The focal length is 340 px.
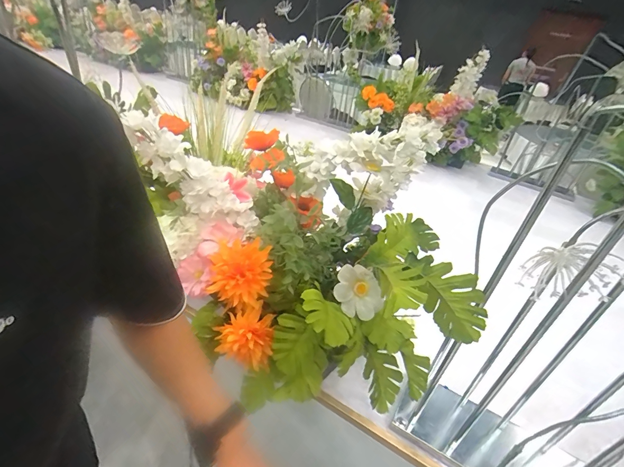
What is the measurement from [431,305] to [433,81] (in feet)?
8.117

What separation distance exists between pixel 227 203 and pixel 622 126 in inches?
83.50

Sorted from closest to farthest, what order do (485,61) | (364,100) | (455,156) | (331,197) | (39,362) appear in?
(39,362), (331,197), (485,61), (455,156), (364,100)

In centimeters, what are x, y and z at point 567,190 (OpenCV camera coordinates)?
(161.3, -26.9, 212.9)

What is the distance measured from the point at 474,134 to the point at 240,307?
182.2cm

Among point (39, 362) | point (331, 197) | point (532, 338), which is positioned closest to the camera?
point (39, 362)

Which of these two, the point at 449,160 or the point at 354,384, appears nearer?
the point at 354,384

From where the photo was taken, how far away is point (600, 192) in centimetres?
187.5

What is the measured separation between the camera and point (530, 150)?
2.241 meters

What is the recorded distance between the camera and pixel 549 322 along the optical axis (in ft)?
1.867

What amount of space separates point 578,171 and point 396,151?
74.06 inches

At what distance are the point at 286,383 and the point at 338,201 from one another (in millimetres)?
426

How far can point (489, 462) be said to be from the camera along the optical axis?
2.536ft

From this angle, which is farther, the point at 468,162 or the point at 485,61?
the point at 468,162

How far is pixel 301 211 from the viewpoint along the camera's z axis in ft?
2.426

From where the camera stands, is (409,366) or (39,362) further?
(409,366)

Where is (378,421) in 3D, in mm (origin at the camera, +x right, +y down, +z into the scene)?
(160, 450, 805)

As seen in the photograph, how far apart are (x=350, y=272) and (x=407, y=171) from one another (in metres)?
0.321

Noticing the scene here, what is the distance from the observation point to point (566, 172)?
81.26 inches

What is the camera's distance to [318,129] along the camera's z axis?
106.11 inches

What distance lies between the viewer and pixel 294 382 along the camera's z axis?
0.650m

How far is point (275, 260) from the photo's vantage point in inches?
28.64

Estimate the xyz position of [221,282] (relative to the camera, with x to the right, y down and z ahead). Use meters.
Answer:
(-0.179, 0.096, 0.665)
